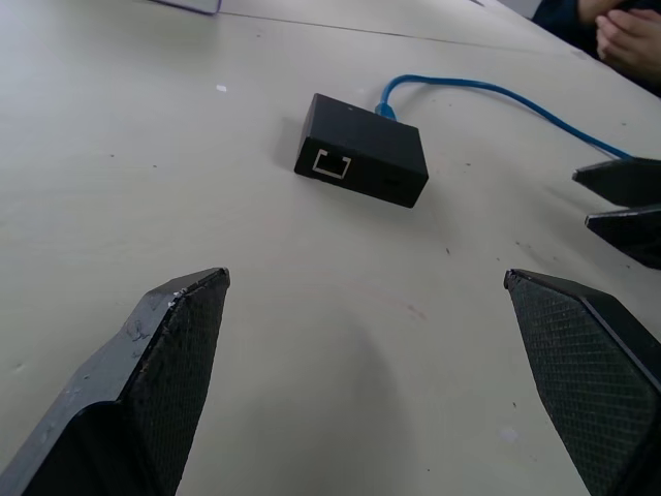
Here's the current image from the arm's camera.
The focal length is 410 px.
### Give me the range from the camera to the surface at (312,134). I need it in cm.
17.1

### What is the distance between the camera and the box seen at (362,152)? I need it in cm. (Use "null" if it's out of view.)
17.5

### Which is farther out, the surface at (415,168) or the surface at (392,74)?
surface at (392,74)

